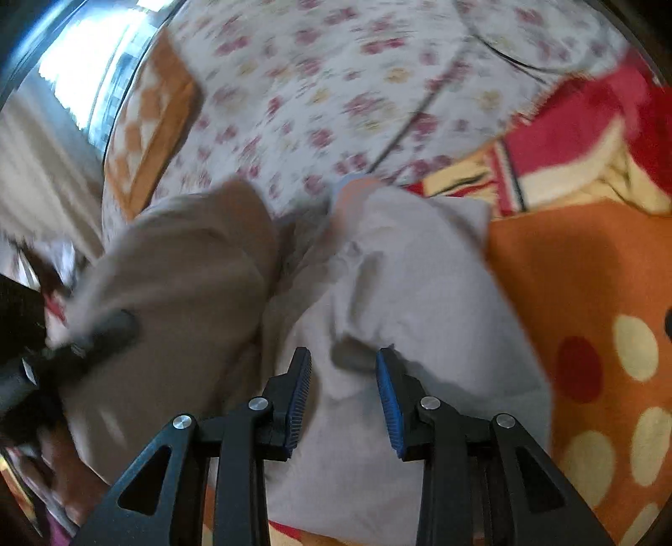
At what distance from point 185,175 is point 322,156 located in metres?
0.29

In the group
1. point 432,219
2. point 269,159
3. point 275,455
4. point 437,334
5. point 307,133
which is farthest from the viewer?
point 269,159

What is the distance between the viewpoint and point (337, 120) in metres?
0.26

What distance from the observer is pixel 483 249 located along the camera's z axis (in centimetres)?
15.7

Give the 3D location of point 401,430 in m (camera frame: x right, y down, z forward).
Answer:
(0.019, 0.044, 0.069)

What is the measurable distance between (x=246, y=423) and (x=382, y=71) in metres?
0.33

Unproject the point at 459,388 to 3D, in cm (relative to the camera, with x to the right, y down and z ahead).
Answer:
(4.7, 4.0, 8.9)

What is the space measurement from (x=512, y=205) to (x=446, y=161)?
113mm

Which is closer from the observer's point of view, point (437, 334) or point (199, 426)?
point (199, 426)

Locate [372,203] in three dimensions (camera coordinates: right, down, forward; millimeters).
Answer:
(24, -63, 185)

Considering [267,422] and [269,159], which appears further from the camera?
[269,159]

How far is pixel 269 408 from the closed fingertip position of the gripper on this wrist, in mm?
60

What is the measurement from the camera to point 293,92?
0.886 ft

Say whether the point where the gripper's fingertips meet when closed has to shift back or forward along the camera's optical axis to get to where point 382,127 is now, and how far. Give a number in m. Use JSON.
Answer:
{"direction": "forward", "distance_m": 0.111}

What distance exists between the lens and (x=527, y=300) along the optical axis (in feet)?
0.40

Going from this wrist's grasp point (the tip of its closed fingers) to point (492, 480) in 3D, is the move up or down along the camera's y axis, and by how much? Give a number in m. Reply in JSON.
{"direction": "down", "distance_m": 0.018}

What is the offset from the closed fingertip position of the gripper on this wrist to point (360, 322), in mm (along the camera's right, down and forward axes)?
(9, -18, 7)

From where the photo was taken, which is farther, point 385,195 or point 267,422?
point 385,195

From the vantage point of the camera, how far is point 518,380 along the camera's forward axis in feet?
0.26

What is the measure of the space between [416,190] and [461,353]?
0.21m

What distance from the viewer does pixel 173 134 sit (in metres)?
0.32

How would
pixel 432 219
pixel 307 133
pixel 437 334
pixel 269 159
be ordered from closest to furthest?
pixel 437 334 < pixel 432 219 < pixel 307 133 < pixel 269 159

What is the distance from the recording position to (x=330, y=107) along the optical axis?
0.25 metres

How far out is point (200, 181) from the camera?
0.38m

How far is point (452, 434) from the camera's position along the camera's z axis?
6.1 cm

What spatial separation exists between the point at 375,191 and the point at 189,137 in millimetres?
371

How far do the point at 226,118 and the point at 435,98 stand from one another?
0.31 metres
